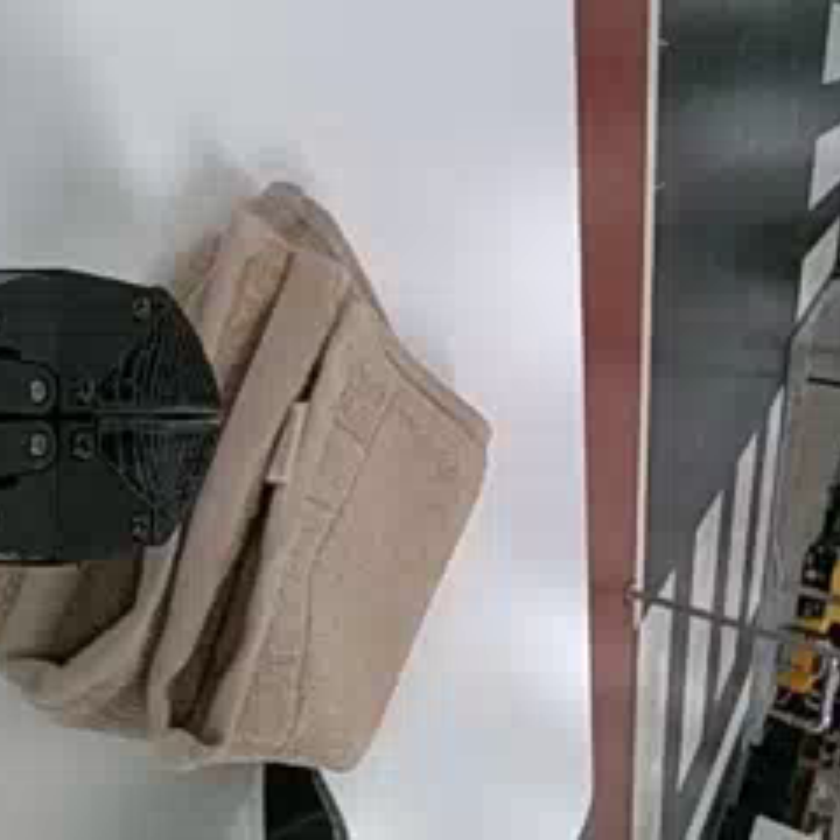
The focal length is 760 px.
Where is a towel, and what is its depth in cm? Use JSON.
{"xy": [215, 645], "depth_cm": 28.1}
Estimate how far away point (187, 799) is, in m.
0.31
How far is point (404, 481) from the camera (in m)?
0.35
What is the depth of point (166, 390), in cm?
17.9
